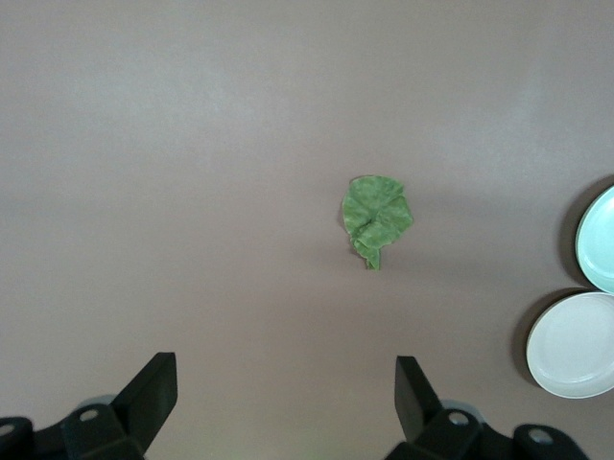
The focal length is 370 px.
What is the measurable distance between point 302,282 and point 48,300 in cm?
42.4

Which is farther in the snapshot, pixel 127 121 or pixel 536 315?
pixel 536 315

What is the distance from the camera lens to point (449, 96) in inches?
21.67

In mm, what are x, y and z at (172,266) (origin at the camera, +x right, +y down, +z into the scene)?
(-224, 53, 603)

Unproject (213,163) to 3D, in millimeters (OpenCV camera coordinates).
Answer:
(-147, -108, 567)

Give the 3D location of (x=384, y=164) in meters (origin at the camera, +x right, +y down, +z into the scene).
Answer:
(0.114, -0.107, 0.572)

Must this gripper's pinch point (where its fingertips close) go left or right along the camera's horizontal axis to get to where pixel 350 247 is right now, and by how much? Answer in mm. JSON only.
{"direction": "right", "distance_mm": 76}

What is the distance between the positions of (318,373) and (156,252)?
342 mm

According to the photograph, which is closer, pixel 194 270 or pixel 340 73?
pixel 340 73

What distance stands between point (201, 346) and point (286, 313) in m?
0.158

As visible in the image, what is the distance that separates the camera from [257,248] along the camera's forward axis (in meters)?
0.598

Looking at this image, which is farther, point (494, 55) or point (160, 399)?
point (494, 55)

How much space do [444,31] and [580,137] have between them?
268 mm

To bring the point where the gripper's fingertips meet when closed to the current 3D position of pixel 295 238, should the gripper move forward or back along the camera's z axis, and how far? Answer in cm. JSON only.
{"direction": "forward", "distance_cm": 43.1}

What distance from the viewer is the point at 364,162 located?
570 millimetres

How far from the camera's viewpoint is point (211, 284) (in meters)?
0.610

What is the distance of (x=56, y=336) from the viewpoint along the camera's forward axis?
62.8 centimetres

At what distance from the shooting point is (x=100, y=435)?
101mm

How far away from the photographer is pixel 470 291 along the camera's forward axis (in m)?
0.621

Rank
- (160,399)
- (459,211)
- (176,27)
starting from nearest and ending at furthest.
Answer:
(160,399), (176,27), (459,211)

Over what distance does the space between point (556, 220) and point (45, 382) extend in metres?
0.910

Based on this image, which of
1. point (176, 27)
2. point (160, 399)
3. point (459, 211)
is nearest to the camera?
point (160, 399)

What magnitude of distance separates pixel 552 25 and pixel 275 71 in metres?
0.404

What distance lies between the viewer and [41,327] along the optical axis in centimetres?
62.3

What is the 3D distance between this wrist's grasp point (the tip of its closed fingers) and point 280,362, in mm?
509

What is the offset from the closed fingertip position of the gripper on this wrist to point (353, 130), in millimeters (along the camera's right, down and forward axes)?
(76, -218, 395)

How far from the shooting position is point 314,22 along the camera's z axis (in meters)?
0.525
